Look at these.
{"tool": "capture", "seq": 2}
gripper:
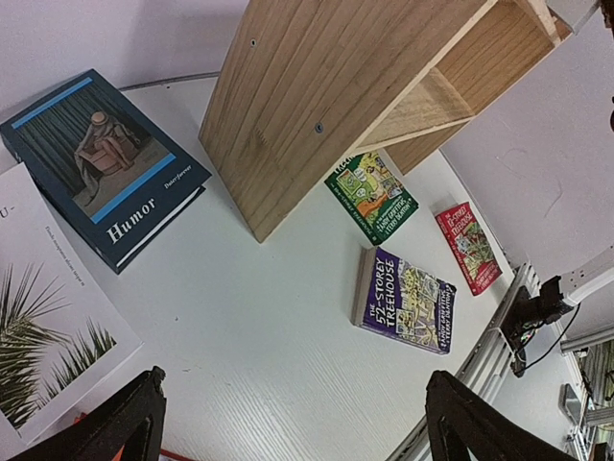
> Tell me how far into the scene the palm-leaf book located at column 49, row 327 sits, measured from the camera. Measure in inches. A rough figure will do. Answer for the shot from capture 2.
10 inches.
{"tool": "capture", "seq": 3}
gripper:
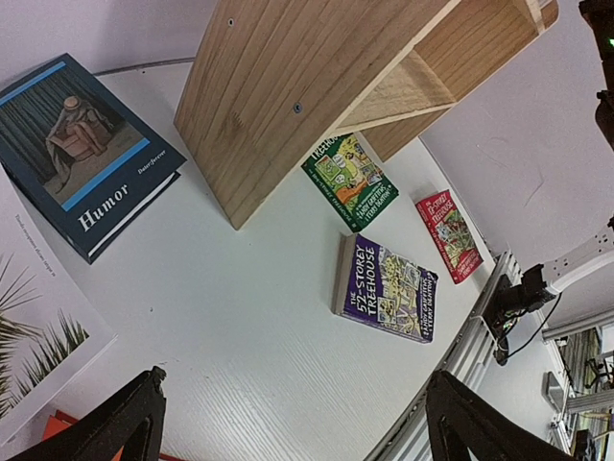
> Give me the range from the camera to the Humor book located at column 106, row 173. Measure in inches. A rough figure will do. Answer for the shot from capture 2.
That's 14 inches.
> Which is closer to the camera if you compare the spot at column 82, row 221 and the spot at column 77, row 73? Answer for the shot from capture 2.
That's the spot at column 82, row 221.
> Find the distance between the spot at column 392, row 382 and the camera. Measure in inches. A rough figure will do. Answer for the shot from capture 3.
18 inches or so.
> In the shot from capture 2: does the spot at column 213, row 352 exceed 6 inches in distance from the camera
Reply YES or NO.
YES.
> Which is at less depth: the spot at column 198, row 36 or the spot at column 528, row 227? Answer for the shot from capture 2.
The spot at column 198, row 36 is the nearer one.
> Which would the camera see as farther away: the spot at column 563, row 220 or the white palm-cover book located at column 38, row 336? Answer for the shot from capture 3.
The spot at column 563, row 220 lies farther out.
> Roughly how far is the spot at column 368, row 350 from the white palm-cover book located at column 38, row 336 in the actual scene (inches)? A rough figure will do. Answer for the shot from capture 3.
About 17 inches.
